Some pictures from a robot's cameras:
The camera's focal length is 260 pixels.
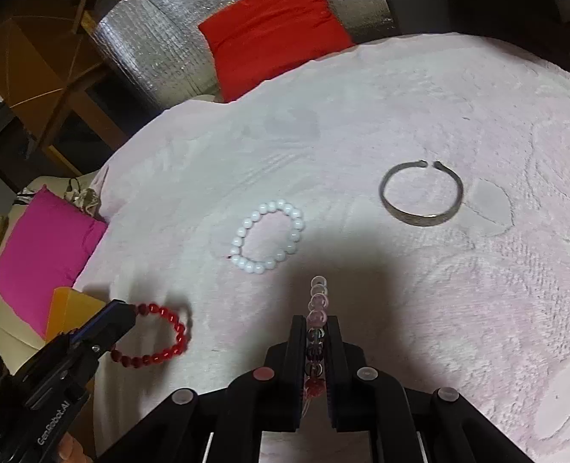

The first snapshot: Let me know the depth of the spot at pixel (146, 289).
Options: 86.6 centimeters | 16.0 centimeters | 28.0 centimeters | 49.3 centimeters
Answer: 28.0 centimeters
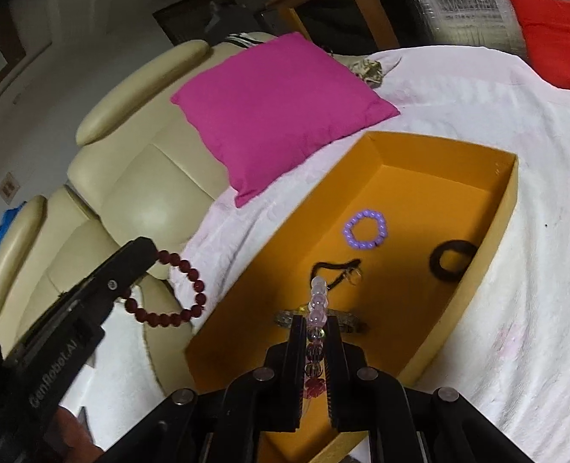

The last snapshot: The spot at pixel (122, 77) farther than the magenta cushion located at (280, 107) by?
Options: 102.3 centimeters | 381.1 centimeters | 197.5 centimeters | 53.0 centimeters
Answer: 197.5 centimeters
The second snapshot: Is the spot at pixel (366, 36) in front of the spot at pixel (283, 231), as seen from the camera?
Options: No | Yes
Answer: No
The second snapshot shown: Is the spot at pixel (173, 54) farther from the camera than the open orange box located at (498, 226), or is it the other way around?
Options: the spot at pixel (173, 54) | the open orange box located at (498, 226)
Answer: the spot at pixel (173, 54)
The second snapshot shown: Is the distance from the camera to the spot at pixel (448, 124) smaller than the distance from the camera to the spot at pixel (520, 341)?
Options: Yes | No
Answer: No
